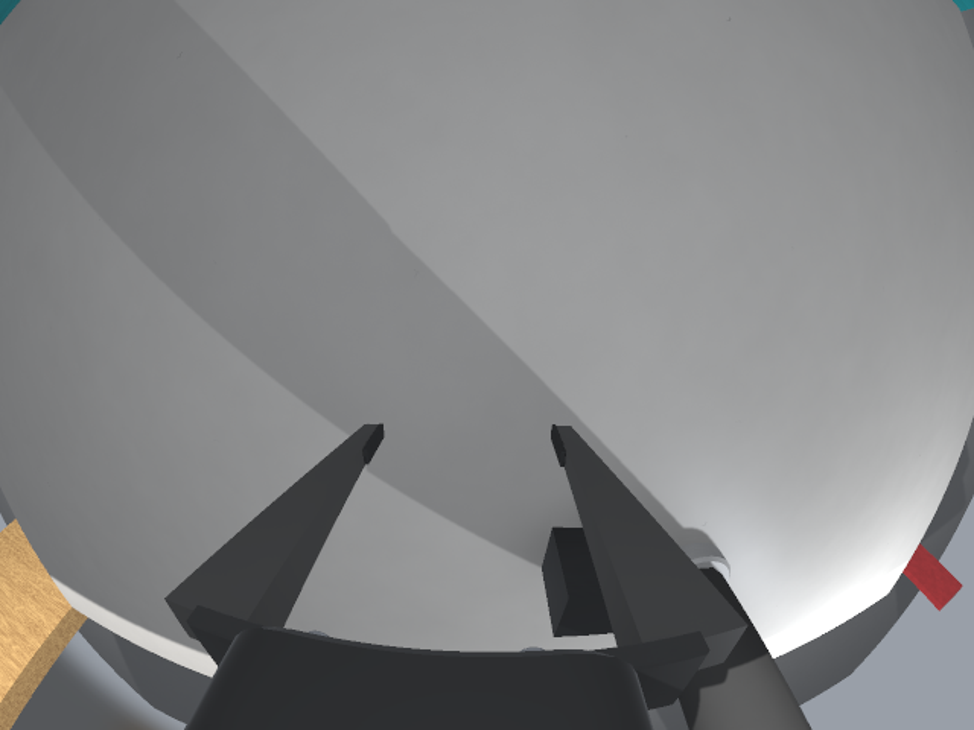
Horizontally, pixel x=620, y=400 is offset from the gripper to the right.
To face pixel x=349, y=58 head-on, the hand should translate 67 millimeters to the left and 195 millimeters up.
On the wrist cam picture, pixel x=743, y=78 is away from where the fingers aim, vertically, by 205 millimeters up.
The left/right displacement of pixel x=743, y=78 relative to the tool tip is 169 millimeters to the right.
